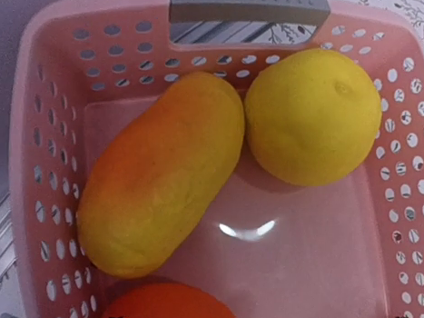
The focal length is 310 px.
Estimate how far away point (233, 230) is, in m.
0.185
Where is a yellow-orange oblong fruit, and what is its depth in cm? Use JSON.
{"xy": [155, 172], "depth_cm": 12.5}
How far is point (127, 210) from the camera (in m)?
0.119
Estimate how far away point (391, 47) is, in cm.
17.0
